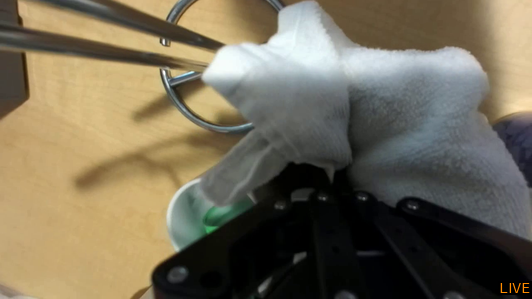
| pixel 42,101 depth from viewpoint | 0.330 m |
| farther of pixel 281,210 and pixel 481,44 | Pixel 481,44 |
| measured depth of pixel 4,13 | 0.301 m |
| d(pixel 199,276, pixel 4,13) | 0.366 m |
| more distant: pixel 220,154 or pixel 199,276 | Pixel 220,154 |
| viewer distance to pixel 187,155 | 0.306 m |
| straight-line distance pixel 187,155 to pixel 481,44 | 0.271 m |
